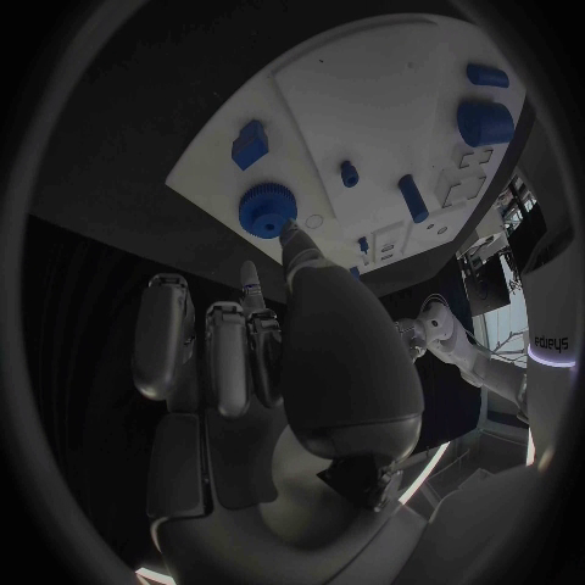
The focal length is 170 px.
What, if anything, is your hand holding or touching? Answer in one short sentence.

My thumb appears to be at the edge of the blue gear, but I'm not grasping anything.

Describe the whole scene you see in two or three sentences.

My dark robotic hand is in front of a pale board that holds several blue parts, including a toothed wheel, a block and some cylinders. A light-coloured robot arm is visible on the right, with the word 'sharpa' appearing upside down on a pale surface nearby. The surroundings are mostly dark, with a few bright strips of light.

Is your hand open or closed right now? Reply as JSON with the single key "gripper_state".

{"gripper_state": "open"}

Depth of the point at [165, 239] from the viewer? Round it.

7 inches

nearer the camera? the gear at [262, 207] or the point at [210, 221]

the gear at [262, 207]

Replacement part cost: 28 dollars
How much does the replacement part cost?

28 dollars

